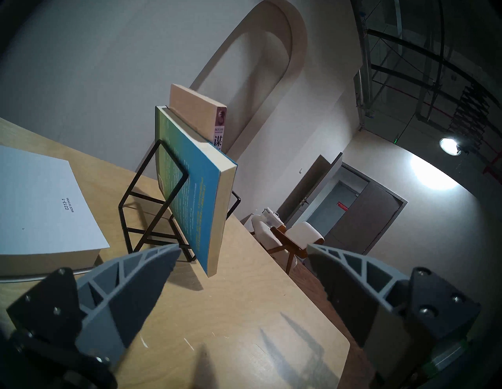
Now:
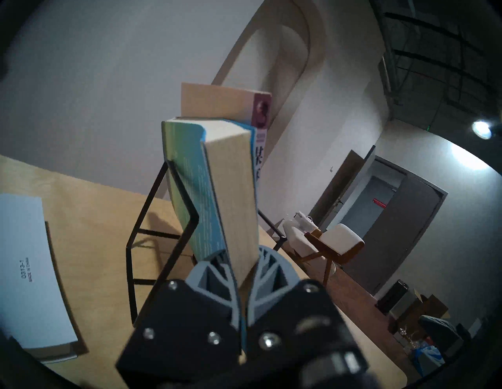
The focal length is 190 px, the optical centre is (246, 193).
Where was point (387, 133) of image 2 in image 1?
[355, 142]
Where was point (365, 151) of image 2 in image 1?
[332, 157]
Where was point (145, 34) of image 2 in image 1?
[138, 25]
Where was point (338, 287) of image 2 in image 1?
[299, 280]
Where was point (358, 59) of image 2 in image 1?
[334, 70]
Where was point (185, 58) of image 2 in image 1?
[172, 52]
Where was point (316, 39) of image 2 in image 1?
[297, 48]
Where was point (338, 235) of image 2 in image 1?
[301, 231]
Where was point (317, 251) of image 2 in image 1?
[281, 245]
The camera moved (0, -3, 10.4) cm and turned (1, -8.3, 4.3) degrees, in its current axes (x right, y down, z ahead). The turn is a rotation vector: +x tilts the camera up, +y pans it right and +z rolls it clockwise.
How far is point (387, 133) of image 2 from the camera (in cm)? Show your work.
Same point in image 1: (355, 142)
Lens distortion: too large to triangulate
Depth ≈ 335.9 cm
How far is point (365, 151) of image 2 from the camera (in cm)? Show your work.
Same point in image 1: (332, 157)
Lens distortion: too large to triangulate
Depth ≈ 339.9 cm
